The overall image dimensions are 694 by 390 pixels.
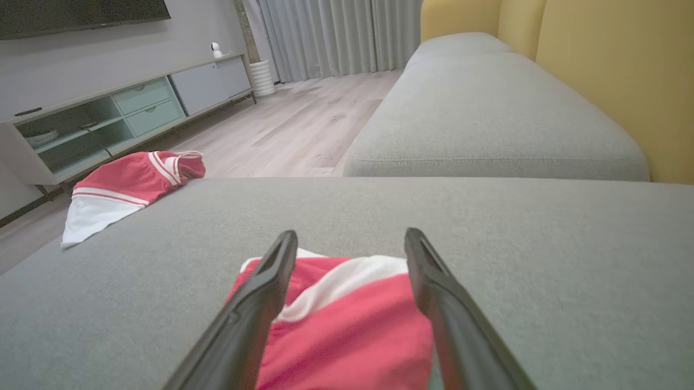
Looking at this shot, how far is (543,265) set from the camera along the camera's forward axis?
21.6 centimetres

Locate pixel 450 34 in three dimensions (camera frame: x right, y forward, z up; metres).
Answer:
(0.844, 2.137, 1.488)

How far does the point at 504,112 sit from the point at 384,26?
3.225 meters

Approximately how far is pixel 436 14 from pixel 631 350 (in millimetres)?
2728

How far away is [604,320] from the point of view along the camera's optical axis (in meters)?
0.172

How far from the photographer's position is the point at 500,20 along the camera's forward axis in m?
1.994

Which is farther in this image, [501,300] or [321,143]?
[321,143]

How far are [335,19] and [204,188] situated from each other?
3.582m

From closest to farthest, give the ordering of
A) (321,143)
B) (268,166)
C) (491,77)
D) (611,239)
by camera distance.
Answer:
(611,239)
(491,77)
(268,166)
(321,143)

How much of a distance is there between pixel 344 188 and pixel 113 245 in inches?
12.99

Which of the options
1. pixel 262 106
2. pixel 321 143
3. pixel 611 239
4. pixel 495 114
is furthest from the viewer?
pixel 262 106

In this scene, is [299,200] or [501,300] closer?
[501,300]

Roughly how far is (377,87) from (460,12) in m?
0.883

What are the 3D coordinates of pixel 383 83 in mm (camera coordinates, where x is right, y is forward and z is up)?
(371, 2726, 1375)

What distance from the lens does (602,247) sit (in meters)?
0.223

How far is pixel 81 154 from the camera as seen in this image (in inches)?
63.81

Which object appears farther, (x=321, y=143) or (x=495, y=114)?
(x=321, y=143)

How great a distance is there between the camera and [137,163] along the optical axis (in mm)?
474

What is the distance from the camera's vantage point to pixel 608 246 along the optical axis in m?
0.223

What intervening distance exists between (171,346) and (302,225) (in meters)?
0.166

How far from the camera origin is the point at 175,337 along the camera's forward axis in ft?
0.722

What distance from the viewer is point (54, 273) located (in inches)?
13.16

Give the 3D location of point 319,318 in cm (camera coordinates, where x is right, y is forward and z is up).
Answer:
(-1.8, 17.3, -6.6)
